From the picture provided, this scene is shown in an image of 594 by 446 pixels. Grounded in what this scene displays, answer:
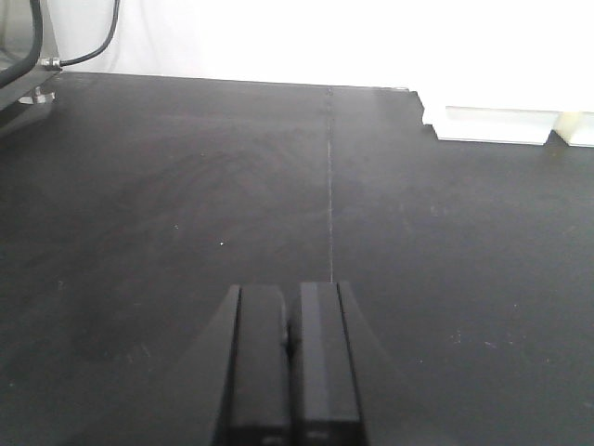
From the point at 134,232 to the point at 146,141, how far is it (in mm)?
190

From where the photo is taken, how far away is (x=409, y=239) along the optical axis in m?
0.397

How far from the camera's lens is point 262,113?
2.101 ft

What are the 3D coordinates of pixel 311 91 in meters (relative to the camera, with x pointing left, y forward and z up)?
(-0.037, 0.725, 0.176)

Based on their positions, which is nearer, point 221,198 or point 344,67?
point 221,198

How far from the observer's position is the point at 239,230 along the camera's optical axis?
15.90 inches

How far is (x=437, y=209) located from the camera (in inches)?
17.27

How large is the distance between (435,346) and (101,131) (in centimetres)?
46.9

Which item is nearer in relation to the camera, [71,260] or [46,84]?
[71,260]

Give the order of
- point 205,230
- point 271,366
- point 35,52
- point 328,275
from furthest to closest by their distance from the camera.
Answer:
point 35,52 → point 205,230 → point 328,275 → point 271,366

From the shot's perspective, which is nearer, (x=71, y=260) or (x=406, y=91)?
(x=71, y=260)

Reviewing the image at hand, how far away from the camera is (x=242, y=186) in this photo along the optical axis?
1.543 ft

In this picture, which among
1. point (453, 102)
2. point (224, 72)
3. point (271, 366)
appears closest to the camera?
point (271, 366)

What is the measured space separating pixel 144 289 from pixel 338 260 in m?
0.151

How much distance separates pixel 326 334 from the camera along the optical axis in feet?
0.301

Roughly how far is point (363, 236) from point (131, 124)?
36.2cm

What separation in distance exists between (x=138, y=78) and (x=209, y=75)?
11.4 centimetres

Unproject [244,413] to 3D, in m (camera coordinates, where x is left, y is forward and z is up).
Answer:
(0.007, 0.075, -0.034)

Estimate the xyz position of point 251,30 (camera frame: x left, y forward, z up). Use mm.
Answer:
(59, 730, 274)

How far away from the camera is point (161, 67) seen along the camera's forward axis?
2.529ft

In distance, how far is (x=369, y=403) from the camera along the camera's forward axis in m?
0.072

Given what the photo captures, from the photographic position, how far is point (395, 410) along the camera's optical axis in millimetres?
70

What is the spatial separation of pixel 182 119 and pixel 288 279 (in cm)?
34.7
